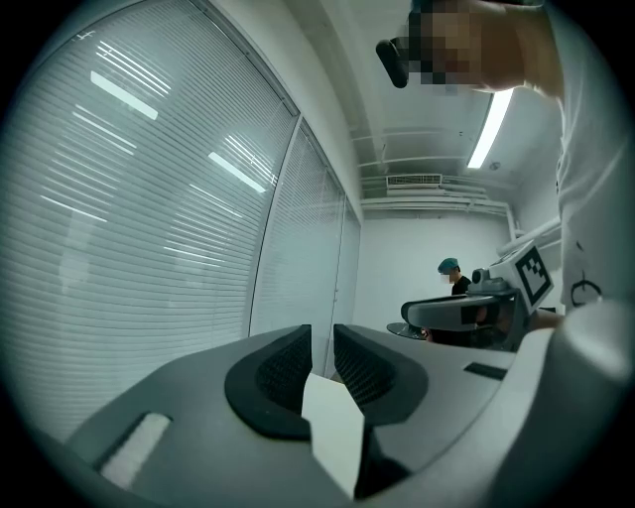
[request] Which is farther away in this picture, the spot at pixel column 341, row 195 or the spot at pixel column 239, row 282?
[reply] the spot at pixel column 341, row 195
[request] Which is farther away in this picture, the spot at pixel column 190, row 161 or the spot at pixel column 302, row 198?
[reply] the spot at pixel column 302, row 198
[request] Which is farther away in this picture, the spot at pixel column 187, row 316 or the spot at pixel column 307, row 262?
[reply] the spot at pixel column 307, row 262
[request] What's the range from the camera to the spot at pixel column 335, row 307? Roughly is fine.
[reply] approximately 167 centimeters
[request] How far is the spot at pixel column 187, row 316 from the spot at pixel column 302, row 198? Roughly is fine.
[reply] approximately 90 centimeters
